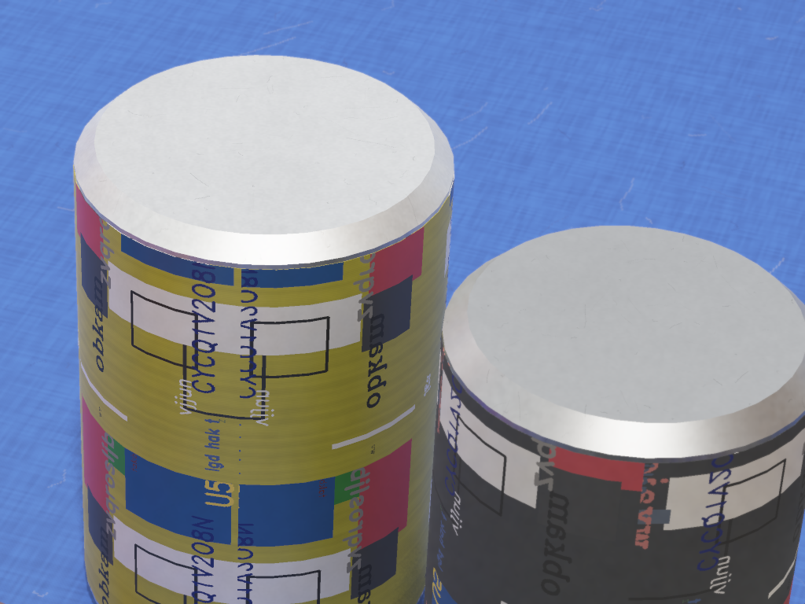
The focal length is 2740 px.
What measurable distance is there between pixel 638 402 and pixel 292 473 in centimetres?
10.5

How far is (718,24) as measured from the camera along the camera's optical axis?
0.804 m

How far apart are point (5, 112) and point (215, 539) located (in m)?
0.238

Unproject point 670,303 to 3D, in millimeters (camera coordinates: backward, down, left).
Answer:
(-471, 0, -46)

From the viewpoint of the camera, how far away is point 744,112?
2.507ft

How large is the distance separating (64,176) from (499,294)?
273 millimetres

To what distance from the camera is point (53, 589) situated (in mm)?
588

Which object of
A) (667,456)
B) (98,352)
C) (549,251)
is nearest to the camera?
(667,456)

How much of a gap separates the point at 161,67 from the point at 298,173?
25.5cm

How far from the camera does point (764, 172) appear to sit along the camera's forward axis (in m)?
0.738

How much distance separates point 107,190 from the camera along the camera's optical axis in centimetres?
51.7

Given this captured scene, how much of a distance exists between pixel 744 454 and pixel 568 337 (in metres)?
0.037

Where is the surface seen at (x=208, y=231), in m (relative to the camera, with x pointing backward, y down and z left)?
(-0.506, -0.013, 0.036)

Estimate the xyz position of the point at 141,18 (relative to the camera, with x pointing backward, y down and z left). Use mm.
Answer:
(-792, -82, 75)

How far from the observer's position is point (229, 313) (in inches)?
20.10

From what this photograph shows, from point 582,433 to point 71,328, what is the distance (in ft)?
0.813

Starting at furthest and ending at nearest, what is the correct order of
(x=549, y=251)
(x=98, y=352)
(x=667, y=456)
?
(x=98, y=352) → (x=549, y=251) → (x=667, y=456)

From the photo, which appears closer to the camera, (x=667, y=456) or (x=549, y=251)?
(x=667, y=456)

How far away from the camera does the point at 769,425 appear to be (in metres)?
0.449

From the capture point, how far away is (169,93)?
1.787 feet

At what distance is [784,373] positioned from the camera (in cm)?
45.6

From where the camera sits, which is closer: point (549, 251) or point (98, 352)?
point (549, 251)

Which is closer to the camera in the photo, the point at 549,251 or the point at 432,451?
the point at 549,251
